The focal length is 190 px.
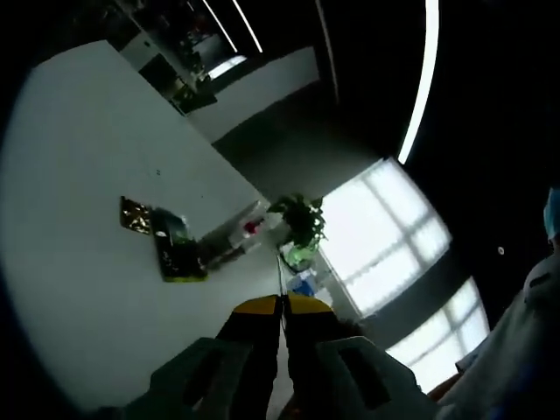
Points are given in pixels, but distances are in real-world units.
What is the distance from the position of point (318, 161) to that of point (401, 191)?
1359mm

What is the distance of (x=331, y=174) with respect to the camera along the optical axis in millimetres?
2669

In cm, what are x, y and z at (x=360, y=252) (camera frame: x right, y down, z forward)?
(103.2, 56.4, 228.1)

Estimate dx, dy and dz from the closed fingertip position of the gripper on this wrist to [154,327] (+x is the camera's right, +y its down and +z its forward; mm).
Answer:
(-164, 101, 35)

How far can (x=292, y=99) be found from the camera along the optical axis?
10.596ft

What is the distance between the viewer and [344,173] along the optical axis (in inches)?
103.40

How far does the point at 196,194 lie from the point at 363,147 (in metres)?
2.816

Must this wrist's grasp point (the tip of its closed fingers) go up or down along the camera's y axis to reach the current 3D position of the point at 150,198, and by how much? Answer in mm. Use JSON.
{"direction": "up", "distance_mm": 74}

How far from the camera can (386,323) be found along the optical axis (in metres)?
1.827

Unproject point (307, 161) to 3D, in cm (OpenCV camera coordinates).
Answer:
(37.6, -75.9, 282.1)

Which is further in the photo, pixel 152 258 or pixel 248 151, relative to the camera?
pixel 248 151

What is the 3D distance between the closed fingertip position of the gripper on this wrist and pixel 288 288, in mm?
707

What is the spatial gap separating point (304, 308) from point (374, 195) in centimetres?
274.1

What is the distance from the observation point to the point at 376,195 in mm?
2465

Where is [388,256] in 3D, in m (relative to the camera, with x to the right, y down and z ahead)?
(1.396, 0.624, 2.144)

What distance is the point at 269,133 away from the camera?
10.379 feet

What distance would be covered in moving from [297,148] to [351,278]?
2.157m

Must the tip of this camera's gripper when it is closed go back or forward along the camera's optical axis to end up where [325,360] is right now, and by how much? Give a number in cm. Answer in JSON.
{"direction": "back", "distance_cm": 7.8}

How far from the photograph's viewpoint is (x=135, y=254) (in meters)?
0.203

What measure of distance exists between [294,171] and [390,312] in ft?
8.213

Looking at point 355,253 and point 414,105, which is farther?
point 355,253

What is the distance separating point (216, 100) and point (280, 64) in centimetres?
128.5

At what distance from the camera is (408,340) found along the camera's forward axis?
1605mm

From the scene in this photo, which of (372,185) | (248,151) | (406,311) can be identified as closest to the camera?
(406,311)

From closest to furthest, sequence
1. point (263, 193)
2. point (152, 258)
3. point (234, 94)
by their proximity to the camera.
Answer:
point (152, 258)
point (234, 94)
point (263, 193)

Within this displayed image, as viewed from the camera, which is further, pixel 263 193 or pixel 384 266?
pixel 263 193

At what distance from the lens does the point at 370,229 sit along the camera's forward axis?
234.2 centimetres
